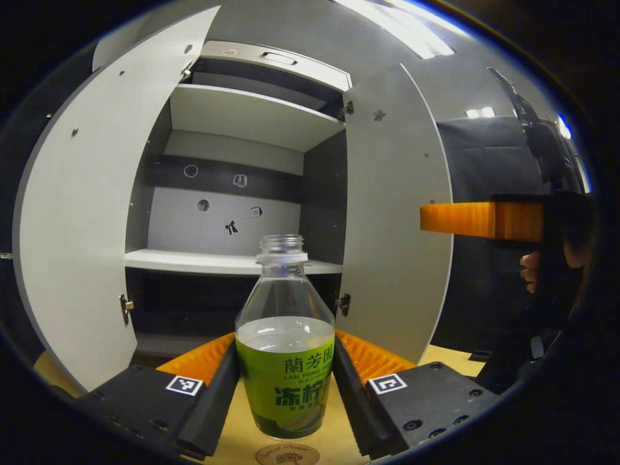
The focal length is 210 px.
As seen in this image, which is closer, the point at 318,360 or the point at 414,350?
the point at 318,360

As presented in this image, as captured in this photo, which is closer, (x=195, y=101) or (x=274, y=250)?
(x=274, y=250)

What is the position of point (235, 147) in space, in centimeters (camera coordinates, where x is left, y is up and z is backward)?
(24.6, 33.3, -61.9)

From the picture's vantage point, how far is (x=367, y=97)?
435 millimetres

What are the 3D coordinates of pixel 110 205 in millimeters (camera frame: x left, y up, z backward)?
(264, 44, -177)

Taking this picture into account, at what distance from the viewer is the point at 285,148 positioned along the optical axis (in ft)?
2.347

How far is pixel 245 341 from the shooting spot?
0.319 ft

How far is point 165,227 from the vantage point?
509 millimetres

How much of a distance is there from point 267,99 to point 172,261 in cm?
47.9

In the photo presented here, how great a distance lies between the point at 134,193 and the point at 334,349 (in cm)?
45.5

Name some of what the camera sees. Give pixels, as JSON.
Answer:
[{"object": "wooden table", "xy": [337, 439]}, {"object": "round brown coaster", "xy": [287, 454]}, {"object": "clear uncapped bottle", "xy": [285, 342]}]

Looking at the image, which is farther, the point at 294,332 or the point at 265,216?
the point at 265,216

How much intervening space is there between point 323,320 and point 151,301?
641mm

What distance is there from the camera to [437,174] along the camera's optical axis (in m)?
0.297

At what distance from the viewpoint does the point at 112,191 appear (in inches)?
6.93

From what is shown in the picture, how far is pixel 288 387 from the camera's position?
8.6cm

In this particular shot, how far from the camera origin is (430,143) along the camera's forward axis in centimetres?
30.3

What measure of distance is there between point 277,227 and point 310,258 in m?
0.168
